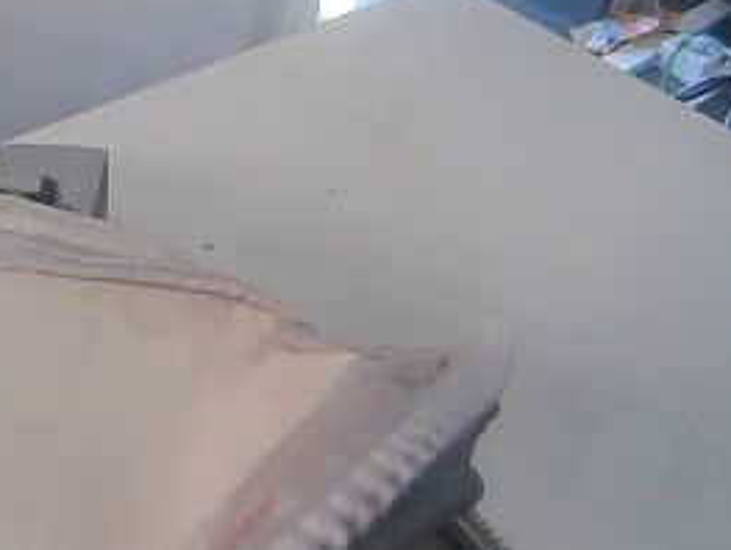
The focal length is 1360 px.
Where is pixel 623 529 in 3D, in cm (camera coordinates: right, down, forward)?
(8.7, 8.7, 48.2)

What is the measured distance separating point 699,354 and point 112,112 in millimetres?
267

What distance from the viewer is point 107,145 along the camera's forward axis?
1.884ft

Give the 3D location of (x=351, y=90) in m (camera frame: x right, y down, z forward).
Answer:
(-0.007, -0.090, 0.672)

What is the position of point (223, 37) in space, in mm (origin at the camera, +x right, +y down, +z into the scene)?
(-74, -124, 714)

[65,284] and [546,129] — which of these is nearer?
[65,284]

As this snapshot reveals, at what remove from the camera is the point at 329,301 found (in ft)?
1.743

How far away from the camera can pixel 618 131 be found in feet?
2.330

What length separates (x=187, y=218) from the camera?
54.9cm

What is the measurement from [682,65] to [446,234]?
185.1 cm

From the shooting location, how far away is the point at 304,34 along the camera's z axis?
71.0cm

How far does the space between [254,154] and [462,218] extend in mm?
95

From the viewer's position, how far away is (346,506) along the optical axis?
103 millimetres

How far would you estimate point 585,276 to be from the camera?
595mm

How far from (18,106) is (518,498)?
29.3 centimetres

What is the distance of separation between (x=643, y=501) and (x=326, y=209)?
6.97 inches

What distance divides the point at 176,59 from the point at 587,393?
0.285 metres

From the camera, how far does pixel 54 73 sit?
2.044 ft

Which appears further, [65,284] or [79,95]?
[79,95]

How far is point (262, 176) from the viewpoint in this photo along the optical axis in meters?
0.589
